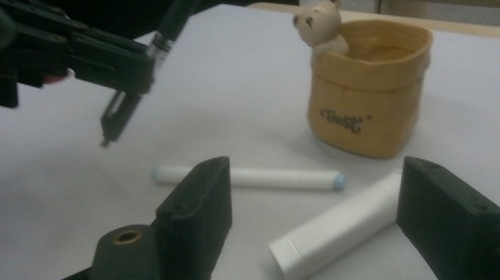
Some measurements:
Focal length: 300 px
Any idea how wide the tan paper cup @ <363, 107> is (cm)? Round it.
7 cm
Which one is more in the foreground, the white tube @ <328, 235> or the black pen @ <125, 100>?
the white tube
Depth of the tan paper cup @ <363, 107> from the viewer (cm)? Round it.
19 cm
